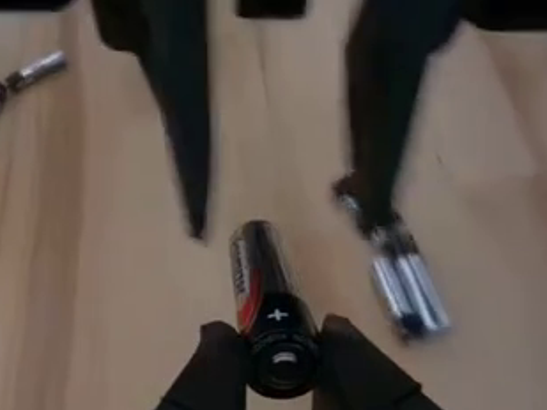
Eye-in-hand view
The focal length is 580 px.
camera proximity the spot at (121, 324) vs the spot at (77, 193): The spot at (121, 324)
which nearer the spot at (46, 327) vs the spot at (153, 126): The spot at (46, 327)
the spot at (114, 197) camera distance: 318mm
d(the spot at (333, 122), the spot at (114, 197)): 133mm
